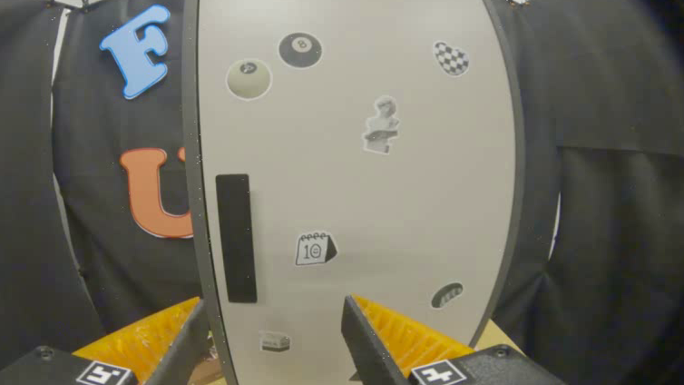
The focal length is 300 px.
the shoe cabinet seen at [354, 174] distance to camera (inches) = 11
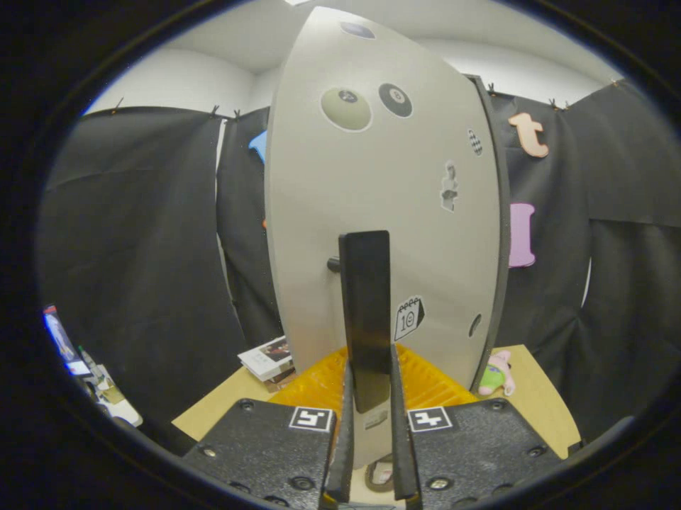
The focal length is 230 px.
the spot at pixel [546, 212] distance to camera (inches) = 22
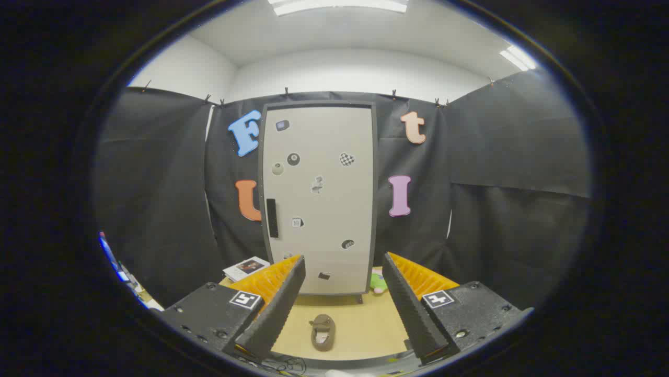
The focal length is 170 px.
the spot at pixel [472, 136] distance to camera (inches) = 37
